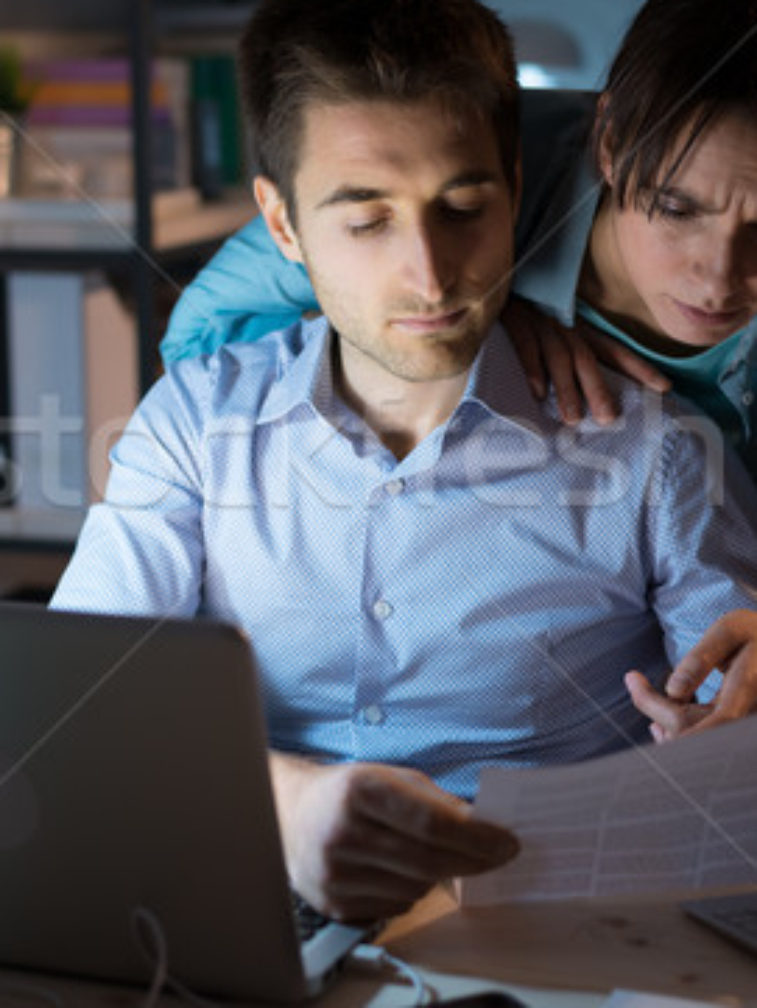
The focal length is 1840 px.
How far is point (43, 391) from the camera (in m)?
2.607
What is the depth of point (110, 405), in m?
2.623
